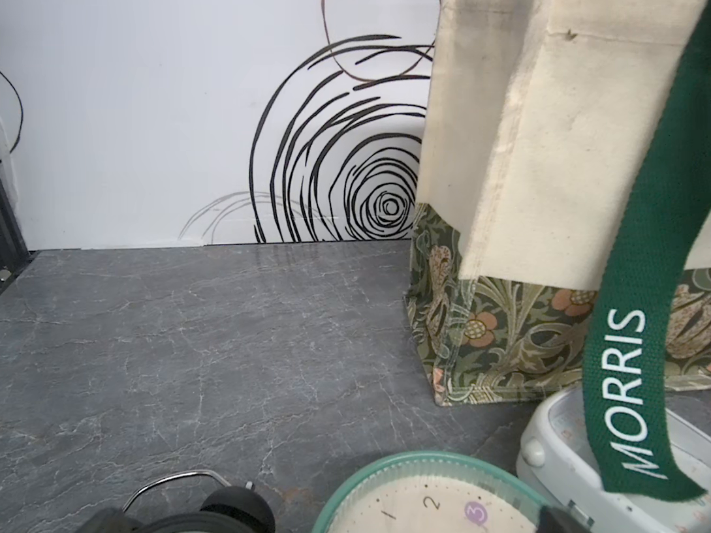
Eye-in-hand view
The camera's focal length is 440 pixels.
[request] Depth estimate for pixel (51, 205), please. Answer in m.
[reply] Around 0.475 m.
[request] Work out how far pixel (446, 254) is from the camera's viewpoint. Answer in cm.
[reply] 32.2 cm from the camera.
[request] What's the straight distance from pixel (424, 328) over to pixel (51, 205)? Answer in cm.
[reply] The distance is about 42.9 cm.
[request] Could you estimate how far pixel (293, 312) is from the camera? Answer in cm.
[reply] The depth is 37.8 cm.
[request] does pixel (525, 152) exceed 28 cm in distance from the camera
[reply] Nope
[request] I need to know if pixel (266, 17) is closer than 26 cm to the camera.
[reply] Nope
